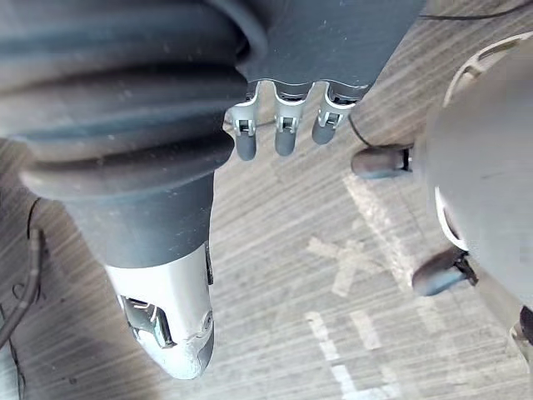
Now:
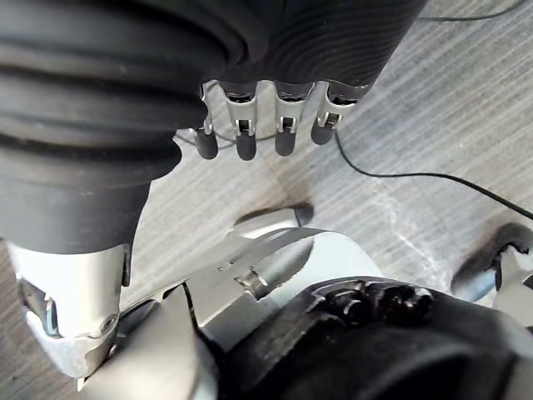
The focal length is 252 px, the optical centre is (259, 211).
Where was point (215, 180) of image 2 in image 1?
hidden
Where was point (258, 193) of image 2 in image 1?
[251, 175]
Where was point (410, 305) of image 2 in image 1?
moved
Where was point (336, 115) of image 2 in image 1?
on the gripper
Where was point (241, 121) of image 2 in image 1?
on the gripper
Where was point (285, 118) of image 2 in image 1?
on the gripper
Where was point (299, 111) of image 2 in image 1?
on the gripper
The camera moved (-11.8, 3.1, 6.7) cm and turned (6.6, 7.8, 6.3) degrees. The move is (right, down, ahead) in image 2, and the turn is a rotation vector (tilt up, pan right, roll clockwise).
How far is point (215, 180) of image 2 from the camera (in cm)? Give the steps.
Same point in image 1: hidden, so can't triangulate
Estimated depth ≈ 62.0 cm
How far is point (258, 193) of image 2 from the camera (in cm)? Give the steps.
Same point in image 1: (251, 175)
Lens distortion: small
With the camera's turn undone = (251, 175) rotated by (-6.6, -7.8, -6.3) degrees = (214, 207)
Parallax in x = 214 - 258 = -44 px
Pixels from centre = 214 - 259 = -45 px
Depth = (focal length * move right - pixels from centre * move ahead) / parallax = (252 * (-11.8) - (-45) * 6.7) / (-44) = (-2973.6 - (-301.5)) / (-44) = -2672.1 / (-44) = 60.7 cm
